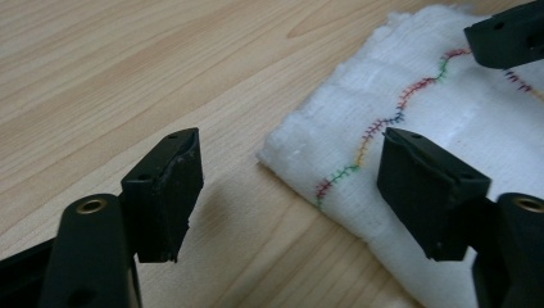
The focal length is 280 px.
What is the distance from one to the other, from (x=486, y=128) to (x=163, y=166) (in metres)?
0.123

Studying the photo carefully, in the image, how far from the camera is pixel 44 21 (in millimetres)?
150

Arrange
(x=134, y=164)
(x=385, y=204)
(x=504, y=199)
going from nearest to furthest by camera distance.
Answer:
(x=504, y=199) < (x=385, y=204) < (x=134, y=164)

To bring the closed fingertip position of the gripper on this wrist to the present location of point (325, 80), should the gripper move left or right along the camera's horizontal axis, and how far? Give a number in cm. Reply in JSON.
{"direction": "right", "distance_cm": 2.0}

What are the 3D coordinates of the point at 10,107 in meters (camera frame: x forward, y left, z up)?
(0.127, 0.120, 0.022)

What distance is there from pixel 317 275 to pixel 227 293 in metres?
0.033

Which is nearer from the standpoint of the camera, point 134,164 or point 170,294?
point 170,294

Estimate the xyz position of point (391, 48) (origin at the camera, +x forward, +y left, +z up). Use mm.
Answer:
(133, -58, 51)

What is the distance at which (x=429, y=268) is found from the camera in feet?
0.283

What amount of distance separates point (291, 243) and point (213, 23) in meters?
0.122

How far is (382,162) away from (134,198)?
0.240 ft

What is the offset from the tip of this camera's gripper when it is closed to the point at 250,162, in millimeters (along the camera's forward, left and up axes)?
(10, 14, -8)

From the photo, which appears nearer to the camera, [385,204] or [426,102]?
[385,204]

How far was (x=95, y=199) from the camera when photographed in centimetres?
6.8

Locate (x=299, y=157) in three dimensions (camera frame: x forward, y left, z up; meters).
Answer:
(0.106, -0.010, -0.001)

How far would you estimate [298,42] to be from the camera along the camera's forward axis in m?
0.147

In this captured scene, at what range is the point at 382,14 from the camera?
157 millimetres

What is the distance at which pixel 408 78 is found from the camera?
0.124 m

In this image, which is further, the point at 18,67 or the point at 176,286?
the point at 18,67

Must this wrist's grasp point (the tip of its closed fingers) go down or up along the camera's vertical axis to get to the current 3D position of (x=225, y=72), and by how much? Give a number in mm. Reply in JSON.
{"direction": "up", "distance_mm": 36}

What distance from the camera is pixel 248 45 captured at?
0.478ft

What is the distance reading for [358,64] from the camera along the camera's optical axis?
0.129 m

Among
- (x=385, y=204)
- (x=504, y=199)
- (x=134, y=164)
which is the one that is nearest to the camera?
(x=504, y=199)

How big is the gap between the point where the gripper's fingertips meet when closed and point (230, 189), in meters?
0.029

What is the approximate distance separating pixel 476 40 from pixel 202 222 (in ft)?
0.435

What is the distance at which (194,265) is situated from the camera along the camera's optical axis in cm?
10.1
